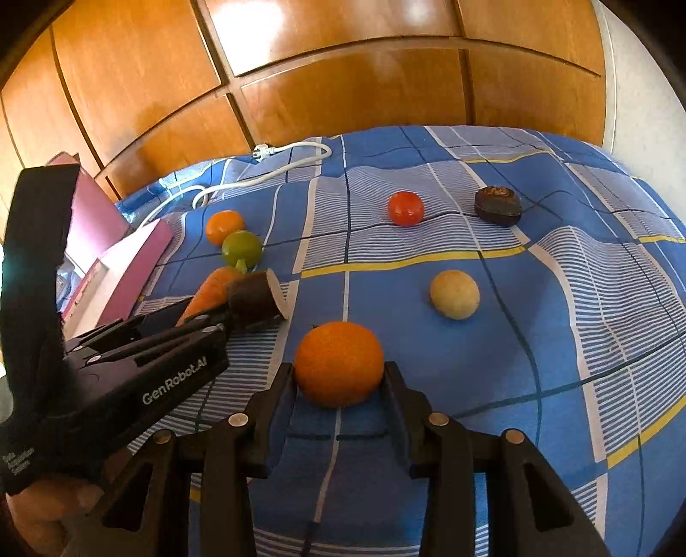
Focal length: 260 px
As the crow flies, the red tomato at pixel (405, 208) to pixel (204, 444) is 7.4 in.
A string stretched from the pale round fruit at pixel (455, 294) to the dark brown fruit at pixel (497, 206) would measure 4.0 in.
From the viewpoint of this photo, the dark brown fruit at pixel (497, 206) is 6.5 in away.
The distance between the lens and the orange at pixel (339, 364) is 4.0 in.
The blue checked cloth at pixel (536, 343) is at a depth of 3.9 in.
